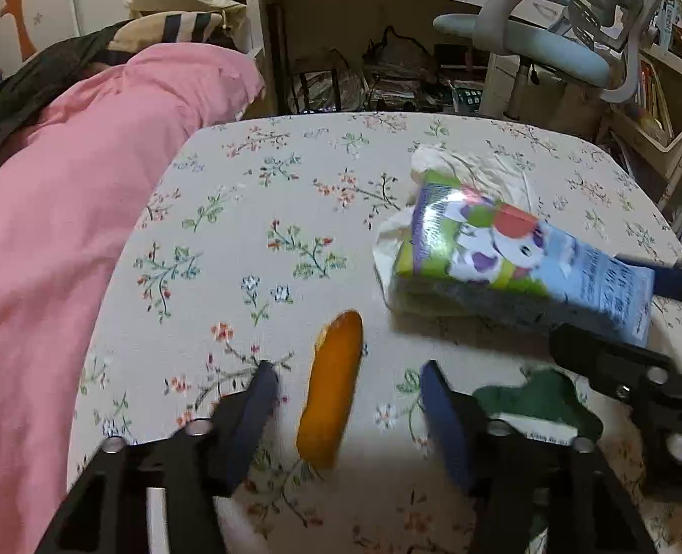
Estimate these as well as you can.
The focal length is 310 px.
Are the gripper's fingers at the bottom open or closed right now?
The gripper is open, with a clear gap between its two dark fingers.

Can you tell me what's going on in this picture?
A dark gripper reaches over a surface covered in flowery fabric, where a small orange object, a colourful cartoon-printed package and a dark green item are lying, with pink bedding to the left and a chair behind.

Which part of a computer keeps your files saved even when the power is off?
The storage drive

Looking at this photo, what's the depth of the spot at (x=539, y=402)? Tell me briefly.
Maybe 90 mm.

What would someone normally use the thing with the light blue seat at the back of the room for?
It's a chair, so it's normally used for sitting on.

